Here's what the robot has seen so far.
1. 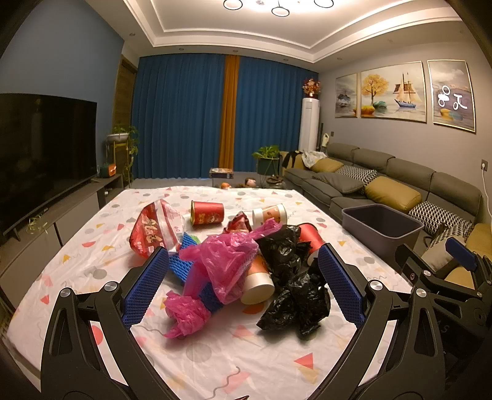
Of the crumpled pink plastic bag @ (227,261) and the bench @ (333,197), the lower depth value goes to the crumpled pink plastic bag.
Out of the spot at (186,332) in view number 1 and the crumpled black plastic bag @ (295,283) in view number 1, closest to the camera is the spot at (186,332) in view number 1.
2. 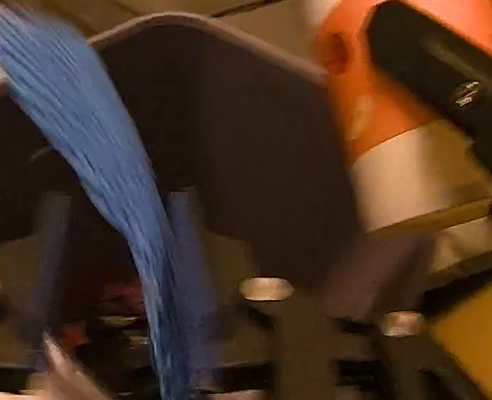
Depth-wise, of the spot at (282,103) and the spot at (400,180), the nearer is the spot at (400,180).
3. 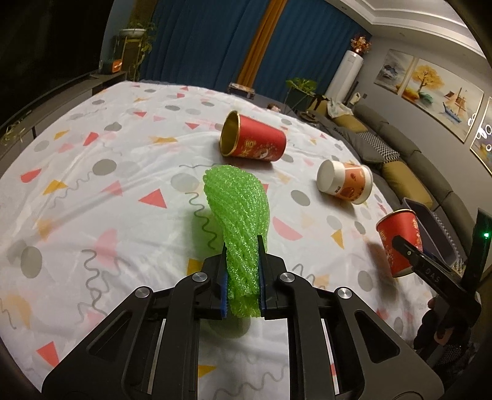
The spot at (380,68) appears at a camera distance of 188.9 centimeters.
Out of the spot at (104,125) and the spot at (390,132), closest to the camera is the spot at (104,125).
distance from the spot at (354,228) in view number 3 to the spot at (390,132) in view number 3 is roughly 235.2 centimeters
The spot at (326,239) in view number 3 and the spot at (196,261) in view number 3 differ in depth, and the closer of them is the spot at (196,261) in view number 3.
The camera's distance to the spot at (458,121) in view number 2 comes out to 8.9 centimeters.
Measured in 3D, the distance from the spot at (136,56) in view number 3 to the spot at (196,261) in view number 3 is 226.8 centimeters.
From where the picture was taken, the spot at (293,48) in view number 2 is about 100.9 centimeters away.
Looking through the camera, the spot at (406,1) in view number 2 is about 10.1 centimeters away.
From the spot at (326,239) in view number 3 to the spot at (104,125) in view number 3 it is 36.1 centimeters.
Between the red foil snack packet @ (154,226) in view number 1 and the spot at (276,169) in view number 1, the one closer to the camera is the red foil snack packet @ (154,226) in view number 1.
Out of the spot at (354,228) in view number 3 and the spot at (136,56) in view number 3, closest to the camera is the spot at (354,228) in view number 3.
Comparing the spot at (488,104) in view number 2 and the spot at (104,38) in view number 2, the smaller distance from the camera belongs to the spot at (488,104) in view number 2.
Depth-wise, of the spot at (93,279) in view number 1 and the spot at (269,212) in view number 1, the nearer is the spot at (93,279) in view number 1.
